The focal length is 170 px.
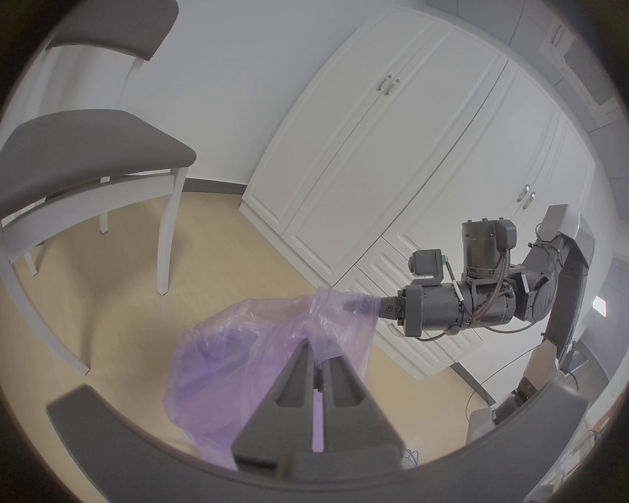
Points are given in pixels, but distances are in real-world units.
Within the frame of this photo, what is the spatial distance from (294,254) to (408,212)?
61.5cm

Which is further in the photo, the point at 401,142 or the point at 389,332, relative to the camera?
the point at 389,332

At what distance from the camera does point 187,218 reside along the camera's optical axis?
72.3cm

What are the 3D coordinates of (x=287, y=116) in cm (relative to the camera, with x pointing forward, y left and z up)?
(78.2, 14.6, 75.6)

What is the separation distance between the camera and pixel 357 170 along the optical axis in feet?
2.309

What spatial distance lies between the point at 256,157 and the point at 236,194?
12.66 inches

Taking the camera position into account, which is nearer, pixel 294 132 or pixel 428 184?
pixel 428 184

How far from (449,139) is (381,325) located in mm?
925

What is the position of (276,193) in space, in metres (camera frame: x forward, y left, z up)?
(0.908, 0.205, 0.331)

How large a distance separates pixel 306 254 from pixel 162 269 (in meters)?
0.654

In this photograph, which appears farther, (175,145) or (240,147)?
(240,147)

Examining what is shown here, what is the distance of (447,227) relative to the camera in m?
0.588

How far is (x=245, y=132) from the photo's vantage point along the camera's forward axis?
0.878 meters

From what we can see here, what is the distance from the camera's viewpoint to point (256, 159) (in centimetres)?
112.4

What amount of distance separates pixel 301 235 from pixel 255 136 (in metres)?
0.756

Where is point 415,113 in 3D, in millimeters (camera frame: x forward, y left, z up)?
(533, -440, 603)

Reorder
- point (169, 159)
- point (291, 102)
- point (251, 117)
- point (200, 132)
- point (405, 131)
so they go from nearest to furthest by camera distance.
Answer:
point (169, 159) → point (405, 131) → point (200, 132) → point (251, 117) → point (291, 102)

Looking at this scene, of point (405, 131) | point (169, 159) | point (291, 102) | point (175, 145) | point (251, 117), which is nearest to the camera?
point (169, 159)

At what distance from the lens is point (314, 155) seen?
2.527ft

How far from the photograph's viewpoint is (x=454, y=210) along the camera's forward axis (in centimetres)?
56.2

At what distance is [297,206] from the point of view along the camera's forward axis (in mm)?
869

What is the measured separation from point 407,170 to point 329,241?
48.3cm

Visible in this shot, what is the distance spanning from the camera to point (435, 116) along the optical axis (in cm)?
49.8
